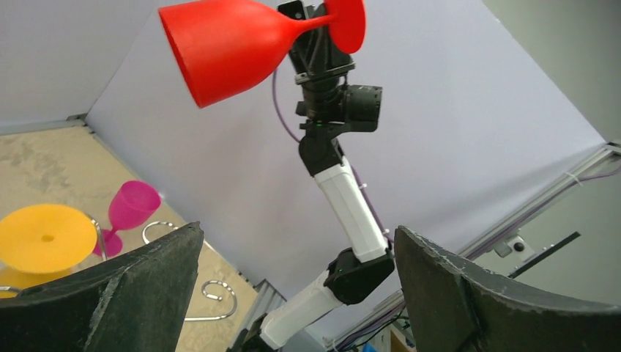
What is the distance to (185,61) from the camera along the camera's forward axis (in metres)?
0.23

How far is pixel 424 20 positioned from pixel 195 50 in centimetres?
63.9

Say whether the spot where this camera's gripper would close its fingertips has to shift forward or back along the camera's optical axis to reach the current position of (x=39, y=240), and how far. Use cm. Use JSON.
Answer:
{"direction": "forward", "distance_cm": 13.7}

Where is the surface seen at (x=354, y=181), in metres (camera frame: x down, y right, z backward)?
(0.004, 0.065, -0.524)

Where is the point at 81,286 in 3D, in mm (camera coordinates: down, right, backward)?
(26, -57, -76)

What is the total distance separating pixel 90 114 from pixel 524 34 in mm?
2191

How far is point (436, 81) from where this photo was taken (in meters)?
0.73

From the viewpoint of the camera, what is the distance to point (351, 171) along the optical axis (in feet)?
1.75

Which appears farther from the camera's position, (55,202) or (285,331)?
(55,202)

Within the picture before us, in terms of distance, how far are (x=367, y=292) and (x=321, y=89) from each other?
13.63 inches

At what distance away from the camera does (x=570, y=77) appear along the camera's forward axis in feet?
6.05

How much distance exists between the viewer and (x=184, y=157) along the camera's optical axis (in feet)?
3.02

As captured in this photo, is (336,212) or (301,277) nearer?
(336,212)

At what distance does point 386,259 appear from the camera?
20.50 inches

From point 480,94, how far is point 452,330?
30.05 inches

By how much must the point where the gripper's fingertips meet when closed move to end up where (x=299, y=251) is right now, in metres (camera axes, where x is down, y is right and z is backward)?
(0.189, -0.040, -0.783)

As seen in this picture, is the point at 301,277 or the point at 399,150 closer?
the point at 399,150

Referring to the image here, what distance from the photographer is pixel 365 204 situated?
529mm

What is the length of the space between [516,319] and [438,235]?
2.747 feet

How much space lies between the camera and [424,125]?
2.514 ft

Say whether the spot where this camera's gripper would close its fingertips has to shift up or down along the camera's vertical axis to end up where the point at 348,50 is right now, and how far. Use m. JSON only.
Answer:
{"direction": "up", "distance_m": 0.156}

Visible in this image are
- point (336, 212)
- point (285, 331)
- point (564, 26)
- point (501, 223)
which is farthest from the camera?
point (564, 26)

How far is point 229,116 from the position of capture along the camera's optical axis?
85.9 cm

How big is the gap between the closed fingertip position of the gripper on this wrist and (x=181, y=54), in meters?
0.16

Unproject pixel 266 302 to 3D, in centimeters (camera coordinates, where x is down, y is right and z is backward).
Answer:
(36.7, -14.6, -93.1)

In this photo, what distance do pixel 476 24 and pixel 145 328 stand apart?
2.680 ft

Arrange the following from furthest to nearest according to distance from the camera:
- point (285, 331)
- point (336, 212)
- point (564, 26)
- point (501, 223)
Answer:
point (564, 26), point (501, 223), point (285, 331), point (336, 212)
